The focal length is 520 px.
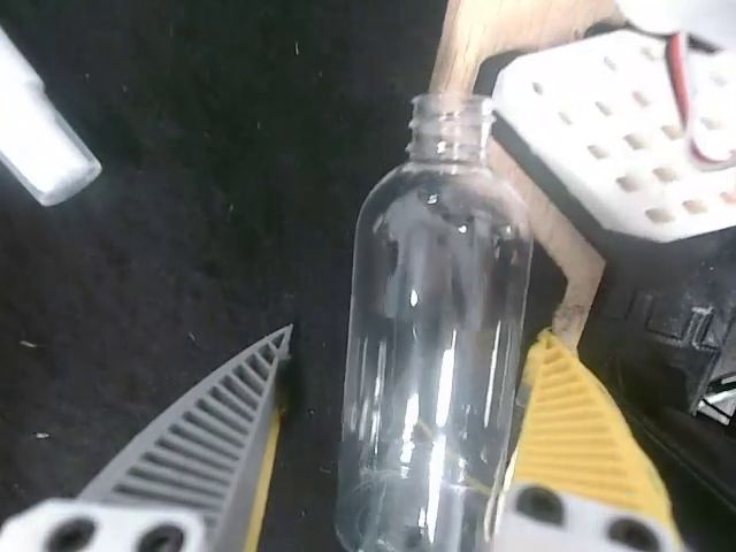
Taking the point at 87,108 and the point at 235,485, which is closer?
the point at 235,485

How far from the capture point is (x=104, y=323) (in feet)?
0.525

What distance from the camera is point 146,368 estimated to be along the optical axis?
0.529ft

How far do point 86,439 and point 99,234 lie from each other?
0.065 metres

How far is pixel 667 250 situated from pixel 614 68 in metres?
0.055

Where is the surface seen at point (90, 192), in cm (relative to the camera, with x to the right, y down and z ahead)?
(-7.8, -2.3, 15.5)

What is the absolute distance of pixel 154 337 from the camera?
0.160 meters

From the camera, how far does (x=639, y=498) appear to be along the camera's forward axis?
0.081 metres

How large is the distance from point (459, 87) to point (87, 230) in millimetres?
116

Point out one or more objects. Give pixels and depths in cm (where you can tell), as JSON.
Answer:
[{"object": "white perforated plate", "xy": [611, 128], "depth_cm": 14.2}, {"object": "uncapped clear plastic bottle", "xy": [443, 229]}]

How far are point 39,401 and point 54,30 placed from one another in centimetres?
11.2

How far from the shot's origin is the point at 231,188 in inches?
6.05

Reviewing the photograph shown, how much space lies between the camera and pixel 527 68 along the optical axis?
5.46 inches

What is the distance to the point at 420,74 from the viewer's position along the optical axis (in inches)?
5.82

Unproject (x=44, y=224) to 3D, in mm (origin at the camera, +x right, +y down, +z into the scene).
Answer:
(-93, -13, 157)

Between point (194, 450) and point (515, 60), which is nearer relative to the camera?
point (194, 450)

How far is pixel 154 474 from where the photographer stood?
0.276ft
